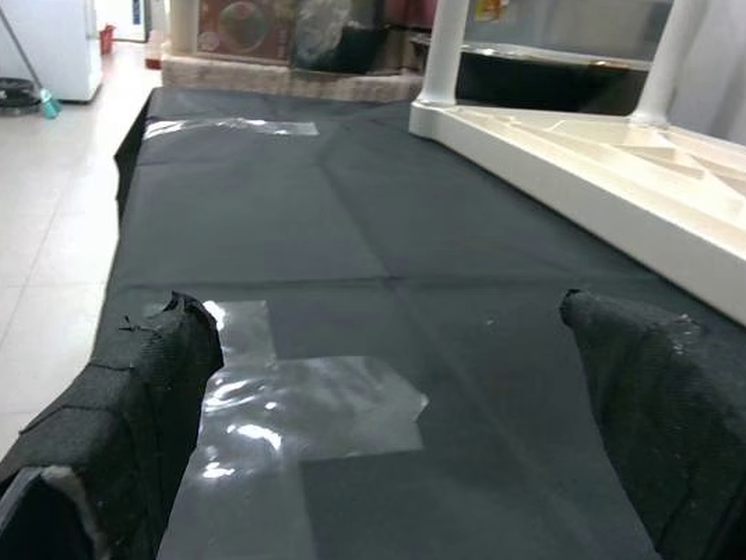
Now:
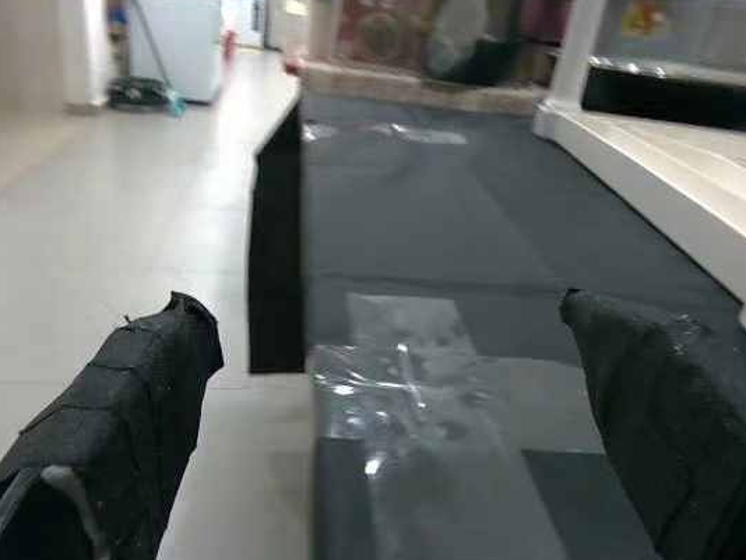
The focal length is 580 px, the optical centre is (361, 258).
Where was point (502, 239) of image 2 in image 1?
[331, 228]
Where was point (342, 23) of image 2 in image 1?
[204, 12]
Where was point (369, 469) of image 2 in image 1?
hidden
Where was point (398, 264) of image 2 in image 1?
[214, 263]
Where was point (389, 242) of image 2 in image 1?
[209, 241]
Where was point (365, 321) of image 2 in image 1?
hidden
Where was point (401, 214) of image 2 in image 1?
[231, 210]
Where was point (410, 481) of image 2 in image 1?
hidden
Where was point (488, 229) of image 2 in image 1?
[319, 219]
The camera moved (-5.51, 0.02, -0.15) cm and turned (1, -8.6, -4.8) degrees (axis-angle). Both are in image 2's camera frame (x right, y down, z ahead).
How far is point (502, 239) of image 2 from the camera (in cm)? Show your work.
Match in image 1: (331, 228)
Lens distortion: small
Corrected for the turn = (331, 228) rotated by (-1, 8.6, 4.8) degrees = (420, 239)
Disparity in x = 420 − 502 = -82 px
Pixels from centre = 420 − 361 = 59 px
Depth = (focal length × move right − pixels from centre × move ahead) ÷ disparity = (580 × (-5.51) − 59 × (-0.15)) ÷ (-82) = (-3195.8 − (-8.85)) ÷ (-82) = -3186.95 ÷ (-82) = 38.9 cm
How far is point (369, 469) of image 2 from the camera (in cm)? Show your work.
Match in image 1: hidden, so can't triangulate
Estimated depth ≈ 18.8 cm
